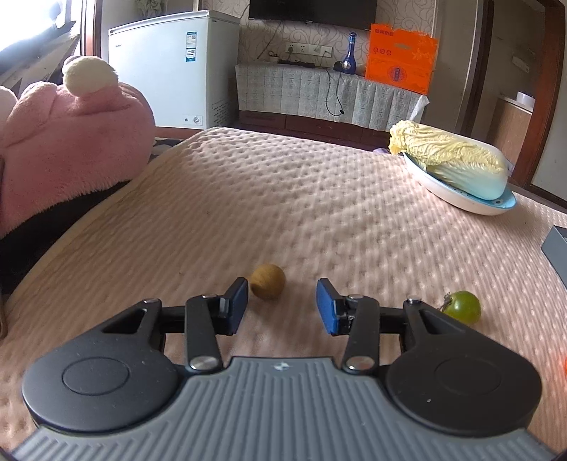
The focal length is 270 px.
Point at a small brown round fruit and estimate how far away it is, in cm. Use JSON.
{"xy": [268, 286], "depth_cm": 16.7}
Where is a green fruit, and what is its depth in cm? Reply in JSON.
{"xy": [462, 306], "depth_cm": 15.0}
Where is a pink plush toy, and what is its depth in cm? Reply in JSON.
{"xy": [67, 141], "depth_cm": 17.6}
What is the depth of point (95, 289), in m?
0.15
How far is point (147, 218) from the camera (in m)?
0.23
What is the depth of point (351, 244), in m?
0.23
